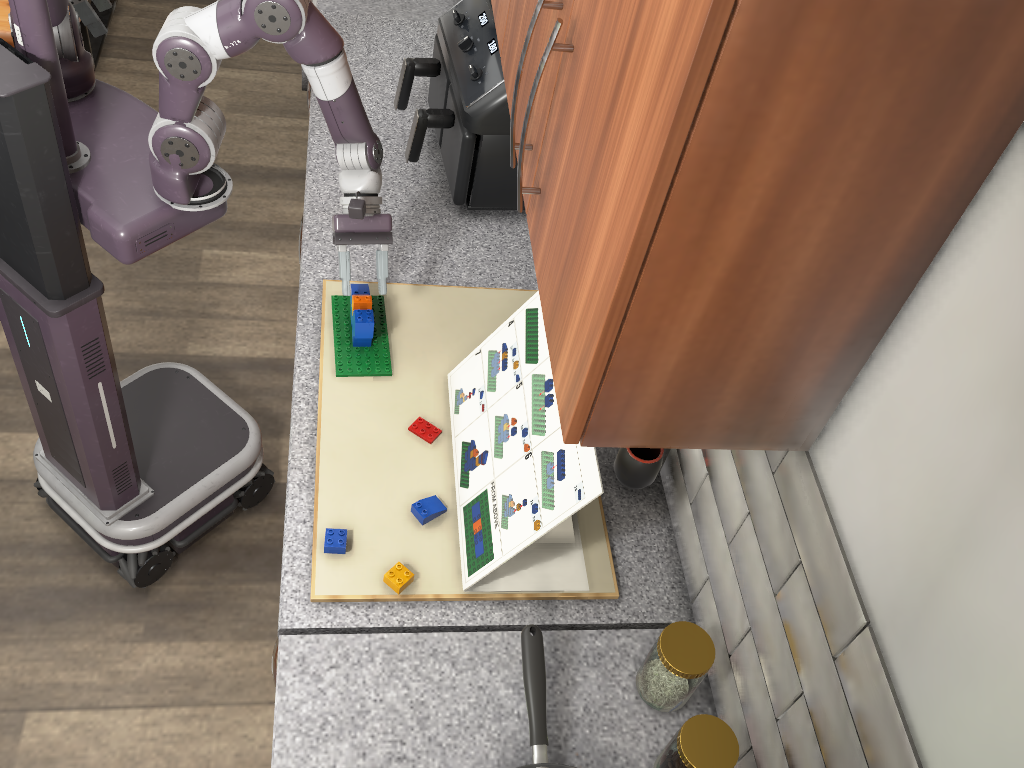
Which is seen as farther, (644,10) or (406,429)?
(406,429)

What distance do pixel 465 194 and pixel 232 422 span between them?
86.8cm

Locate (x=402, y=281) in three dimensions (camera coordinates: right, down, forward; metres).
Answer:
(-0.209, -0.196, 1.858)

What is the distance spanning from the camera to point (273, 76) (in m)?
3.791

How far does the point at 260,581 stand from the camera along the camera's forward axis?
239.8 cm

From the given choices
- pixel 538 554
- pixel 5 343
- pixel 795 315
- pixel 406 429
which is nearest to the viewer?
pixel 795 315

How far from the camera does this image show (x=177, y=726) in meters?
2.141

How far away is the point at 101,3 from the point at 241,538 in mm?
1272

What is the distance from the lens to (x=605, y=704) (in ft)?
4.497

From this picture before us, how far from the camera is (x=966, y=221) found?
885 millimetres

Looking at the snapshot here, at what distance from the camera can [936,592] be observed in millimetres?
911

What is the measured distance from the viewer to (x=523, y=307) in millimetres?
1581

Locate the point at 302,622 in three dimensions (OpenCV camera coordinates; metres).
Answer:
(-0.296, 0.338, 1.377)

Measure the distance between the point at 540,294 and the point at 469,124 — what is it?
28.80 inches

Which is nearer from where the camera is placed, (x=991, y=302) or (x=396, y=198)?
(x=991, y=302)

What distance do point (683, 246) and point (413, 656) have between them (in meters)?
0.764

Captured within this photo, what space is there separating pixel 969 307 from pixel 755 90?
29.7 cm

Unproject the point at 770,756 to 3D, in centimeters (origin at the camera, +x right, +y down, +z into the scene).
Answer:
(32.4, 46.6, 121.8)

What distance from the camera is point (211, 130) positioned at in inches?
61.28

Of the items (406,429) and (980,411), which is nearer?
(980,411)

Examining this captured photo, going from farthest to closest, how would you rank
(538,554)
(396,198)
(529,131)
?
(396,198)
(538,554)
(529,131)

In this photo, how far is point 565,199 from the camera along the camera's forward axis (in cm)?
112.7

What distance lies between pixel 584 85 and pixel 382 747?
87.0 centimetres
